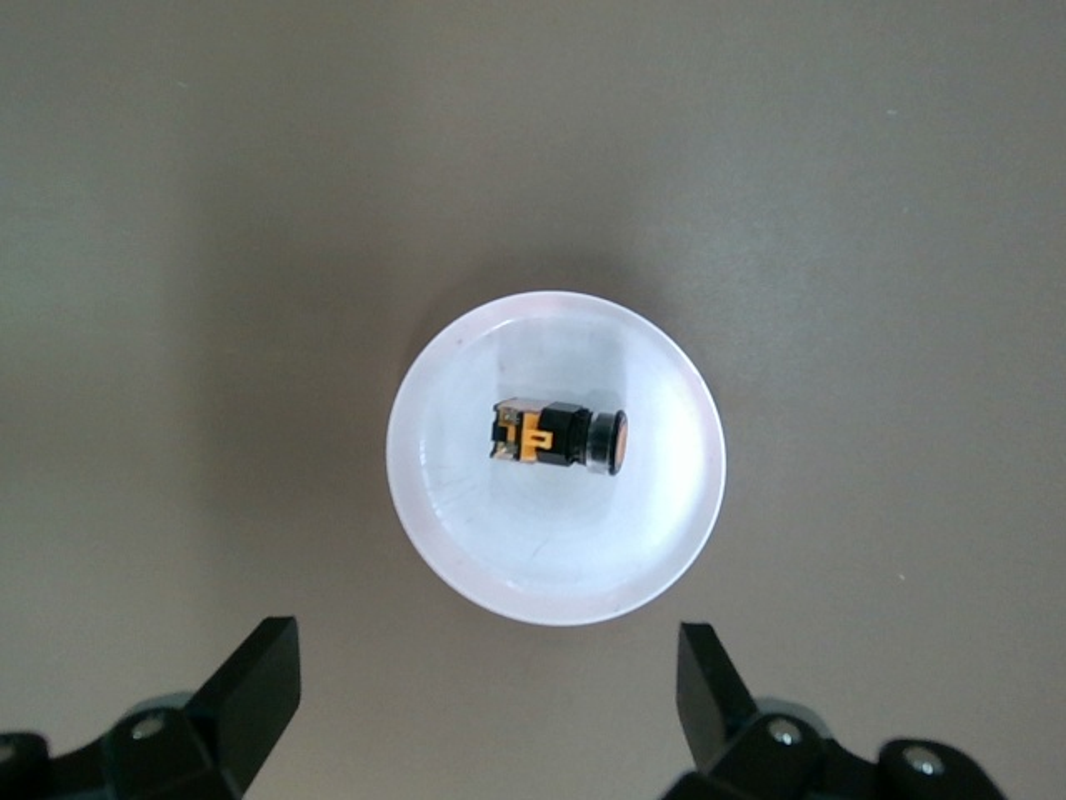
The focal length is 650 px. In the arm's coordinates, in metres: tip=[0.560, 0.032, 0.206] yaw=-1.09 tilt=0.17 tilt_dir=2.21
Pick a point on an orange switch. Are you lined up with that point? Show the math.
Orange switch: pixel (558, 440)
Spot straight below the gripper: (569, 469)
Gap right in the image ≈ -0.004 m
Gap up in the image ≈ 0.017 m
Image right, in the arm's axes = (cos(yaw), sin(yaw)) = (cos(-1.09), sin(-1.09)) = (0.462, -0.887)
Image up, in the arm's axes = (-sin(yaw), cos(yaw)) = (0.887, 0.462)
Move = gap right · image right + gap up · image up = -0.004 · (0.462, -0.887) + 0.017 · (0.887, 0.462) = (0.013, 0.011) m
New position = tip + move = (0.560, 0.032) + (0.013, 0.011) = (0.573, 0.043) m
Distance to move = √(0.013² + 0.011²) = 0.017 m
Lined up (within 0.02 m)? 0.017 < 0.02, so yes
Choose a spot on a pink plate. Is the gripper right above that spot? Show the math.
Pink plate: pixel (500, 549)
Spot straight below the gripper: (569, 469)
Gap right in the image ≈ -0.044 m
Gap up in the image ≈ -0.056 m
Image right, in the arm's axes = (cos(yaw), sin(yaw)) = (cos(-1.09), sin(-1.09)) = (0.462, -0.887)
Image up, in the arm's axes = (-sin(yaw), cos(yaw)) = (0.887, 0.462)
Move = gap right · image right + gap up · image up = -0.044 · (0.462, -0.887) + (-0.056) · (0.887, 0.462) = (-0.070, 0.013) m
New position = tip + move = (0.560, 0.032) + (-0.070, 0.013) = (0.490, 0.045) m
Distance to move = √((-0.070)² + 0.013²) = 0.071 m
Lined up (within 0.02 m)? 0.071 ≥ 0.02, so no
